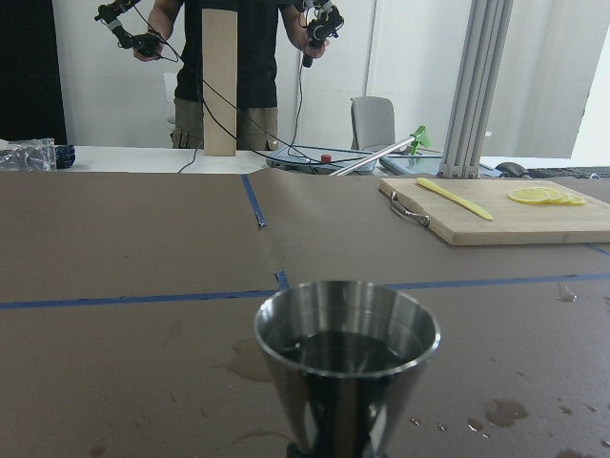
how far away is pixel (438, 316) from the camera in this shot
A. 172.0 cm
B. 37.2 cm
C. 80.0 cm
B
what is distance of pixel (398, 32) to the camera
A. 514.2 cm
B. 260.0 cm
B
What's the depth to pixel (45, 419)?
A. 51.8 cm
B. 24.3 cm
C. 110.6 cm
B
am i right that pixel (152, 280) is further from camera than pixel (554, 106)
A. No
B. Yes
A
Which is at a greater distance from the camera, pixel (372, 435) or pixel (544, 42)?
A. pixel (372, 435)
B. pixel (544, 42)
B
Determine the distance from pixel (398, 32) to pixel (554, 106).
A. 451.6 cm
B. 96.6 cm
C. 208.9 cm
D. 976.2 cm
B
